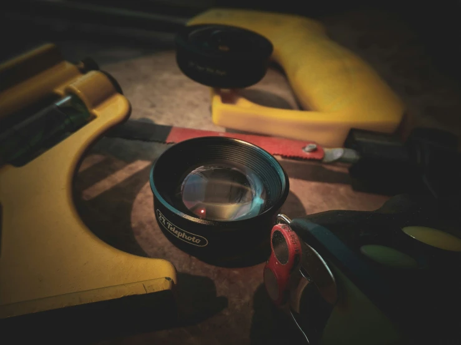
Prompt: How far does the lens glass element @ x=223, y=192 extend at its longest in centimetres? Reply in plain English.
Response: The estimate for the length of the lens glass element @ x=223, y=192 is 3 cm.

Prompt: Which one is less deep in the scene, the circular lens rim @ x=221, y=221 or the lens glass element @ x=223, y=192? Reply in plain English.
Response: Checking the circular lens rim @ x=221, y=221 against the lens glass element @ x=223, y=192, the one with less depth is the circular lens rim.

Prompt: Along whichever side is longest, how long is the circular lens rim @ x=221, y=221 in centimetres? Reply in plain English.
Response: The longest visible dimension of the circular lens rim @ x=221, y=221 is 4 cm.

